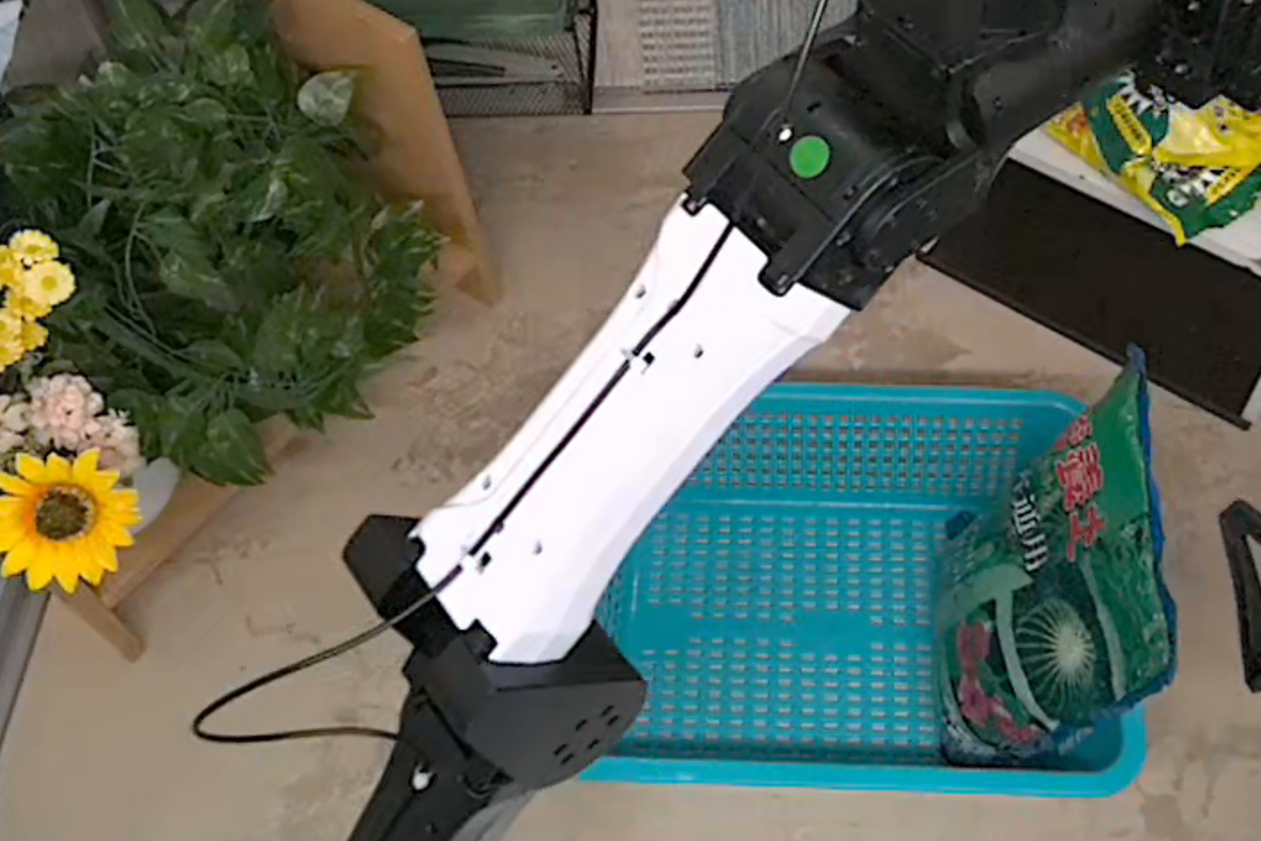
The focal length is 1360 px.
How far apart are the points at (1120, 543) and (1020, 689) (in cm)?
11.7
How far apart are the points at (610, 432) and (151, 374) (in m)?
0.473
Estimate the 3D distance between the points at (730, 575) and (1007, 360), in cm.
27.6
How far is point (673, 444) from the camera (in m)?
0.492
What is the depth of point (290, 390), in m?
0.877
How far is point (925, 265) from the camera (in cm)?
110.8
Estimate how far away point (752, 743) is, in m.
0.872
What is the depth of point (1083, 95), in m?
0.528
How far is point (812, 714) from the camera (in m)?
0.884
